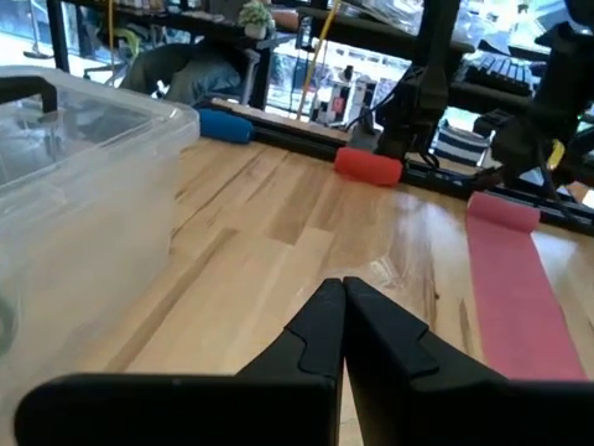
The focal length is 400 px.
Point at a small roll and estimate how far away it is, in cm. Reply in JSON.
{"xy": [374, 169], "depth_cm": 68.3}
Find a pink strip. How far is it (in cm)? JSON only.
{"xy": [526, 338], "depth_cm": 43.1}
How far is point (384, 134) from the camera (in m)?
0.68
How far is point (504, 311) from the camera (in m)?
0.47
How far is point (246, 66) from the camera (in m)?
2.75
